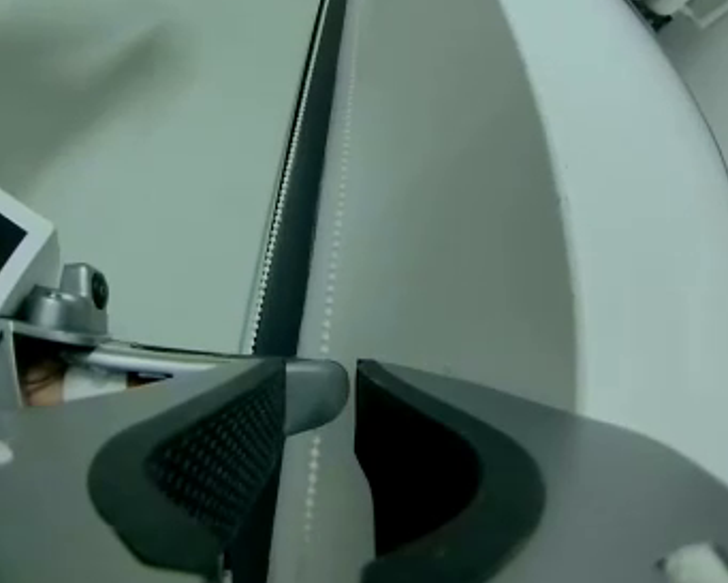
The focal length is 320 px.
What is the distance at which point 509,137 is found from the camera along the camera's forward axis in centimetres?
10.3

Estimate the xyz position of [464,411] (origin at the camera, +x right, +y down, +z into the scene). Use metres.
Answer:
(0.025, 0.030, 0.080)

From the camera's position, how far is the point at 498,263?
108mm

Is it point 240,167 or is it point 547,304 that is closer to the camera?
point 547,304

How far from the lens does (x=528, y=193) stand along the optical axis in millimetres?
99

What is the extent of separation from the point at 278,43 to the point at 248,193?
0.21 metres

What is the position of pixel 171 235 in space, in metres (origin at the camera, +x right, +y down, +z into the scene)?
(-0.166, -0.042, 0.248)

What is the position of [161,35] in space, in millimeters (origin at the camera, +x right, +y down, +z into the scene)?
(-226, -277, 242)

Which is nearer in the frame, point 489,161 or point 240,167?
point 489,161

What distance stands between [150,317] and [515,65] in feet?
0.95

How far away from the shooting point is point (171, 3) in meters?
0.25

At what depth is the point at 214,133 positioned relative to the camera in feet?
0.89

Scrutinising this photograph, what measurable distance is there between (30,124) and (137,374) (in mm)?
307

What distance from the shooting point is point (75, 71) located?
199 millimetres

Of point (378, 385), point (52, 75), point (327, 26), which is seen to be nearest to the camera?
point (378, 385)

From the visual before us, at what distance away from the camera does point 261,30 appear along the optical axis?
30.1 centimetres

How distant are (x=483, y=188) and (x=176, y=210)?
255mm

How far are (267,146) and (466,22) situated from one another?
0.787 feet

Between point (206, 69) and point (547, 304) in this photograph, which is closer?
point (547, 304)

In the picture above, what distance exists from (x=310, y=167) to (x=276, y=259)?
0.10 metres

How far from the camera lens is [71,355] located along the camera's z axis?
0.08 metres

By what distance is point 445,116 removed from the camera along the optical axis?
0.419 ft

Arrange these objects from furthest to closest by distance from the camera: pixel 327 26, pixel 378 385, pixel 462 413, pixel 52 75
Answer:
pixel 327 26 > pixel 52 75 > pixel 378 385 > pixel 462 413
